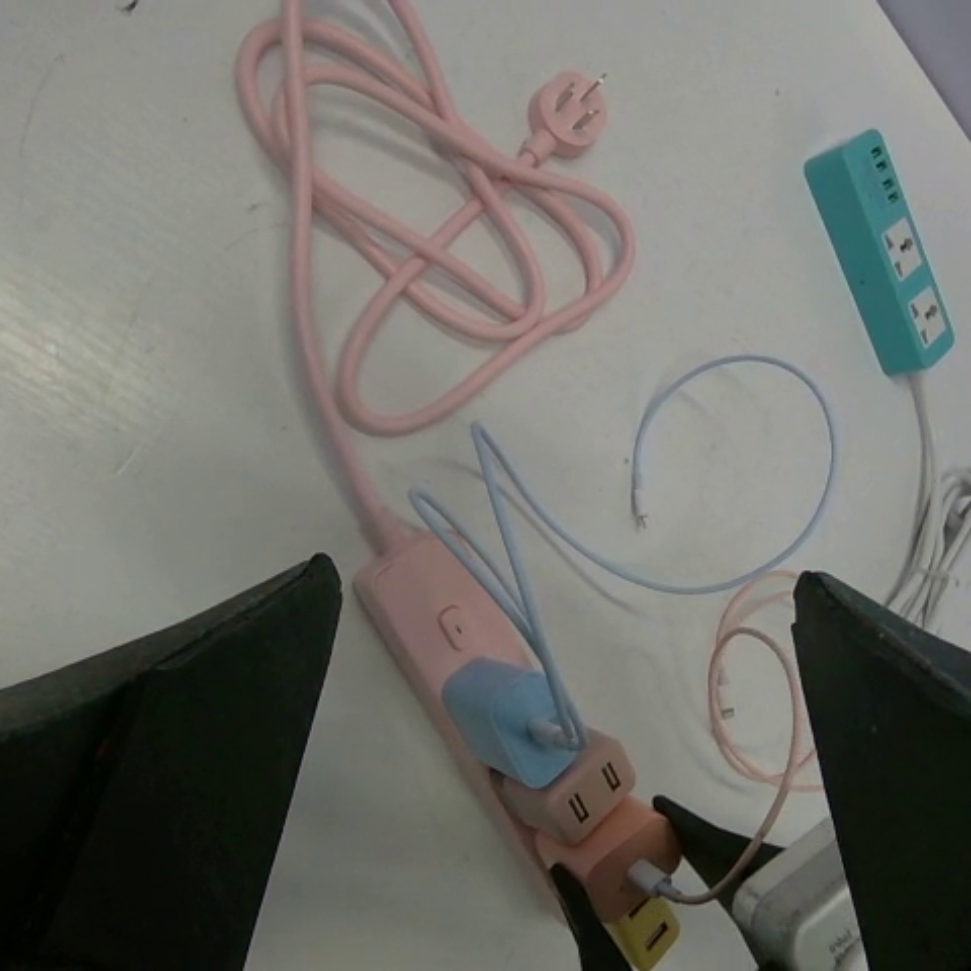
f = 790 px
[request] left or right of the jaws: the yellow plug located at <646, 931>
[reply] right
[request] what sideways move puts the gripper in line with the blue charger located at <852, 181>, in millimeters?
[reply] 162 millimeters to the right
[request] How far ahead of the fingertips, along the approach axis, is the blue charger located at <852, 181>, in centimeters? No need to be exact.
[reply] 38 centimeters
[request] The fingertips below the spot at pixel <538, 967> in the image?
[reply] no
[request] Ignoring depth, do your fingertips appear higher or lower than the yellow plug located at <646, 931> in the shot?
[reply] higher
